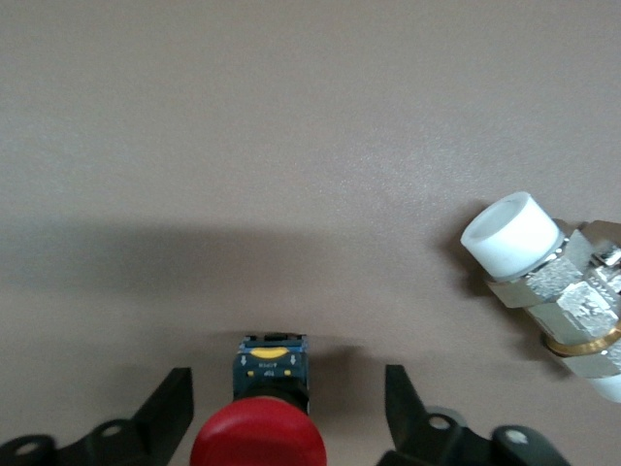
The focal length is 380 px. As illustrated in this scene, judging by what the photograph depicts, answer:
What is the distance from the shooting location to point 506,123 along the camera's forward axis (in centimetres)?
17.5

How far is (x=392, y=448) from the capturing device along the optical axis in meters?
0.180

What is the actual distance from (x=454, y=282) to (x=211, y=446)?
0.127 meters

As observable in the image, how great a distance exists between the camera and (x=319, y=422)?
0.179 metres

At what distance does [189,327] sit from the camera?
17.4 cm

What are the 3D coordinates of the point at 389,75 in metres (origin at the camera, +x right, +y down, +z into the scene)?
(0.035, -0.074, 0.172)

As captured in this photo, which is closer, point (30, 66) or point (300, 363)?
point (300, 363)

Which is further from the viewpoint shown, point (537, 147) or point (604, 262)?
point (537, 147)

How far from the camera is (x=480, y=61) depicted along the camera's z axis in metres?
0.173

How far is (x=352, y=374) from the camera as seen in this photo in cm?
17.8

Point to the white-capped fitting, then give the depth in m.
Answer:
(553, 282), 0.141 m

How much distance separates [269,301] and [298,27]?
0.412ft

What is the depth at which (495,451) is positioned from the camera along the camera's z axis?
9.9cm

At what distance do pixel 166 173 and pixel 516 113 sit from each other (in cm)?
16.5

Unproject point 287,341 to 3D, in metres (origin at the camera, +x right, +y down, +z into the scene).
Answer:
(-0.011, 0.043, 0.157)

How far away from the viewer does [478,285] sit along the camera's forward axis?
7.03 inches
